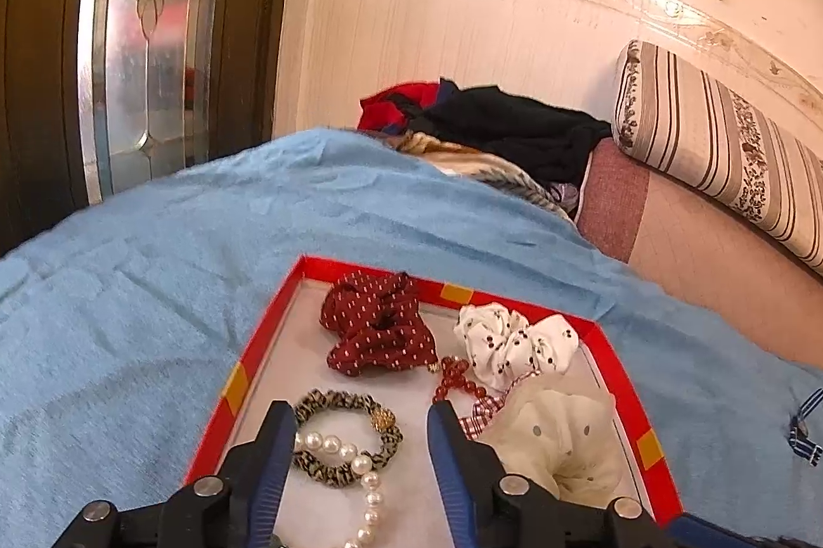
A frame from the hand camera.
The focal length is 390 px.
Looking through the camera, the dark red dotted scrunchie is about 10 inches away.
